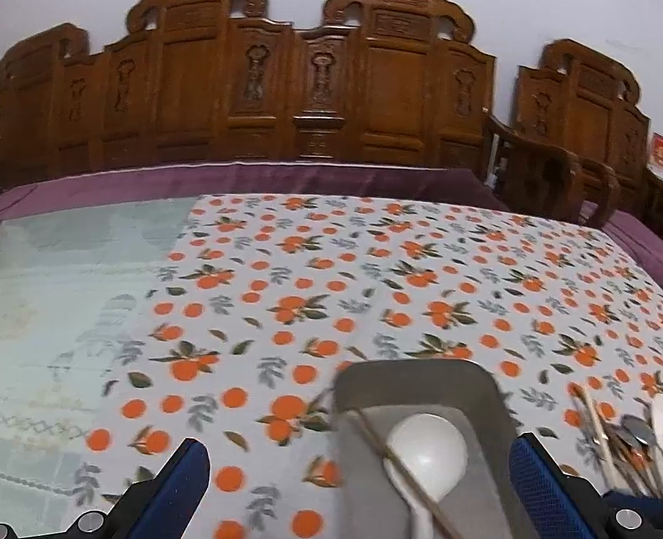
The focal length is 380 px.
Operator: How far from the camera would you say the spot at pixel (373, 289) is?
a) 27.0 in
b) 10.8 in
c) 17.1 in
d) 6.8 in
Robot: c)
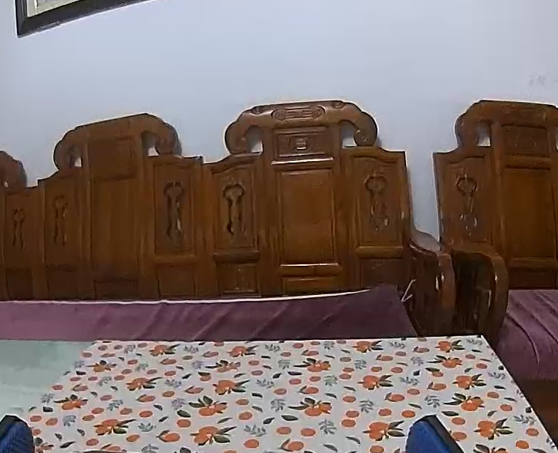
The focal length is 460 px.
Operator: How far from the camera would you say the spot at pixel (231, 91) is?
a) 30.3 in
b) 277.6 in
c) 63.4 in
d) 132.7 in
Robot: c)
